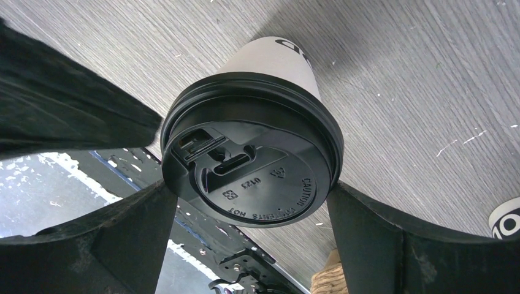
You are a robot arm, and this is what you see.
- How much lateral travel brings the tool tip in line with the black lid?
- right 0.1cm
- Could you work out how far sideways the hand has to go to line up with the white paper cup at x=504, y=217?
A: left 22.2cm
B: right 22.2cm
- B
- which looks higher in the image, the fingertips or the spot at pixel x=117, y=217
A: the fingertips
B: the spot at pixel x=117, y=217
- A
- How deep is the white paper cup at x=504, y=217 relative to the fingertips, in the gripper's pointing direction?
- 2.1cm
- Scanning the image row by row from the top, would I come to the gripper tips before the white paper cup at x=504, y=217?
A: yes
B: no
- A
